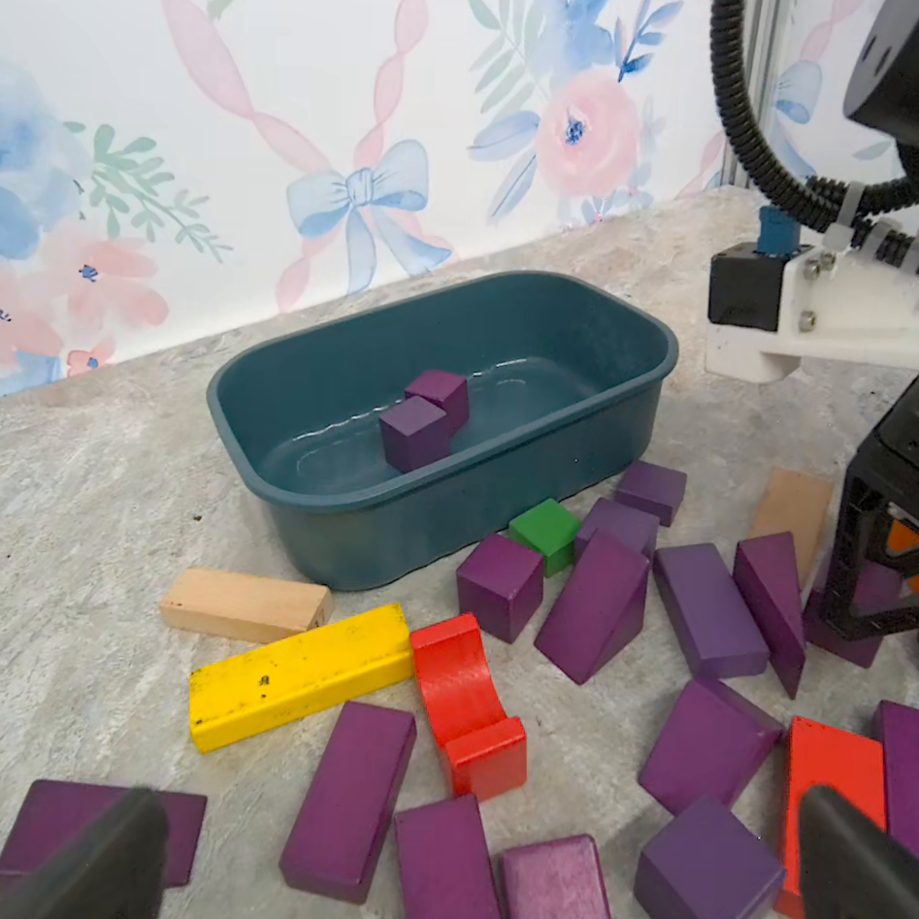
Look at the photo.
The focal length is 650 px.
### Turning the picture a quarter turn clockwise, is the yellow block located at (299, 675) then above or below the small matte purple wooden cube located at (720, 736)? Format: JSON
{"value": "above"}

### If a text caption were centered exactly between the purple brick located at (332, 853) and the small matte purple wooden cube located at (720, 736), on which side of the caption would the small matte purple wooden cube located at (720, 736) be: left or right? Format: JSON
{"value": "right"}

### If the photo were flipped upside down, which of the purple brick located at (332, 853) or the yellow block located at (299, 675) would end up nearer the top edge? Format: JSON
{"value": "the purple brick"}

